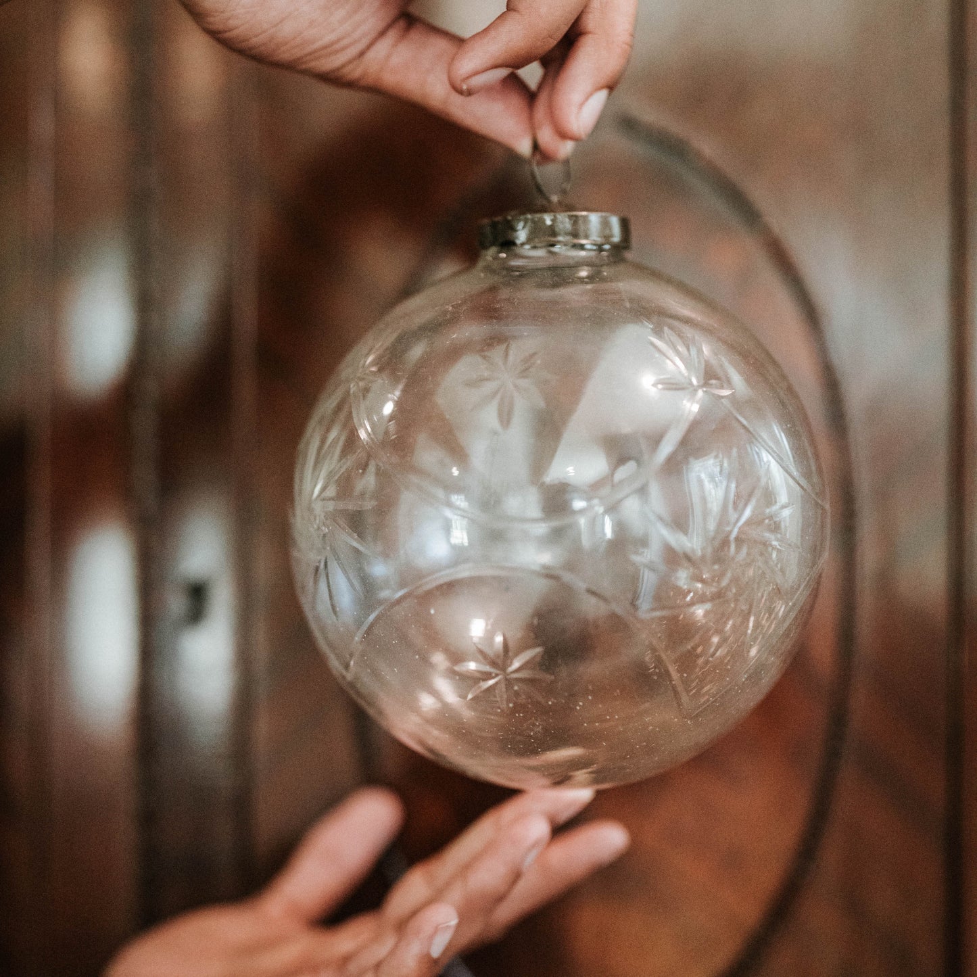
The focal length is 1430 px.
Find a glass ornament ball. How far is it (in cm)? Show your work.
Location: (559, 513)
Edges: (555, 783), (563, 216)
Size in the image = sqrt((563 - 555)^2 + (783 - 216)^2) = 567 px
Physical size: about 13.3 cm
Depth = focal length * physical size / size in the image = 1430 * 13.3 / 567 = 33.5 cm
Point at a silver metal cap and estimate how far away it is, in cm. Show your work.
Location: (555, 230)
Edges: (479, 232), (629, 230)
Size in the image = sqrt((629 - 479)^2 + (232 - 230)^2) = 150 px
Physical size: about 3.9 cm
Depth = focal length * physical size / size in the image = 1430 * 3.9 / 150 = 37.2 cm
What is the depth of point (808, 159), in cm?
48.4
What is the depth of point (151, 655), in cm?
50.9
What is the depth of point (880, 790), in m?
0.490
